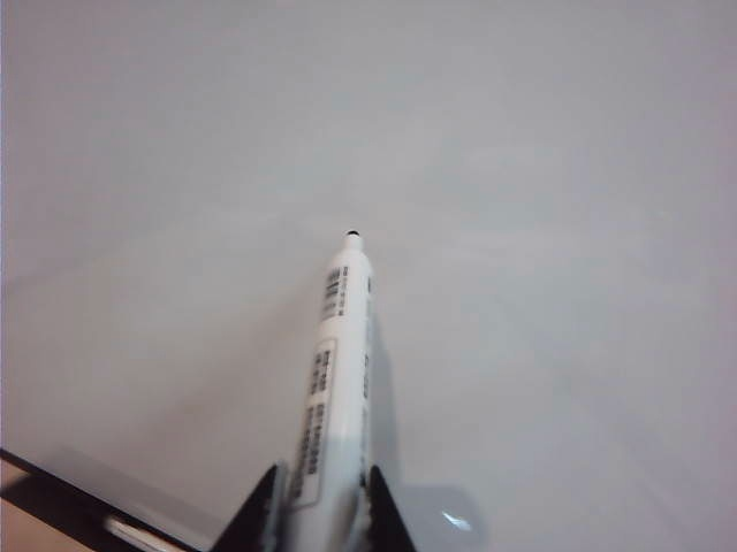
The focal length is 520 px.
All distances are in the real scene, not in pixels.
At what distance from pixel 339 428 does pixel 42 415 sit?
1.584 feet

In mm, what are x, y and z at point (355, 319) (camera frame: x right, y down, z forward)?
(-5, 12, 141)

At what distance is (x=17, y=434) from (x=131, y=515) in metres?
0.148

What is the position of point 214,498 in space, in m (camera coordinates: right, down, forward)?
(-0.123, 0.173, 0.405)

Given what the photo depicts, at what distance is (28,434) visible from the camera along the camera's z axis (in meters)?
0.502

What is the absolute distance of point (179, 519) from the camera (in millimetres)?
441

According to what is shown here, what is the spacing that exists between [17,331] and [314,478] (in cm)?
44.7

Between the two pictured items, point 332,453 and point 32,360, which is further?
point 32,360

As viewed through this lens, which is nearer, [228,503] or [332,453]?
[332,453]

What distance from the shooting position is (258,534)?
78 millimetres

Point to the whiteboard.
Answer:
[518, 173]

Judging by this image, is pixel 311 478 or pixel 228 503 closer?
pixel 311 478

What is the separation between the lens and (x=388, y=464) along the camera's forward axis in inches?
12.15

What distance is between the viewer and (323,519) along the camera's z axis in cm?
8.5

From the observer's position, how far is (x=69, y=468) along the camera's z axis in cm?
49.1

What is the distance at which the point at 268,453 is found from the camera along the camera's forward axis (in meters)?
0.354

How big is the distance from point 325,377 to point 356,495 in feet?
0.101

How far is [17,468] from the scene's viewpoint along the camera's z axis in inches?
21.42

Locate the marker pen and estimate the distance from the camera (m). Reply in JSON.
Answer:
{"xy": [335, 381], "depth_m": 0.118}
